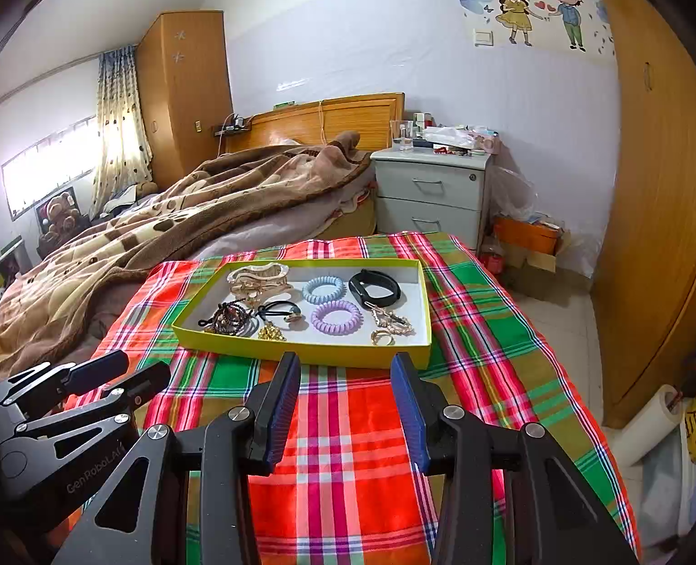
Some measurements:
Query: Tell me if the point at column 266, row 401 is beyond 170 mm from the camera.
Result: no
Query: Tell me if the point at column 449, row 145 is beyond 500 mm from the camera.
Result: yes
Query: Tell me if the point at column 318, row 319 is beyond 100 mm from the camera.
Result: yes
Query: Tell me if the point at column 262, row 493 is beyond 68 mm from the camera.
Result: yes
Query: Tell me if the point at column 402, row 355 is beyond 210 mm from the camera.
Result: no
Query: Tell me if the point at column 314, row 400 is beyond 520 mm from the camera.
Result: no
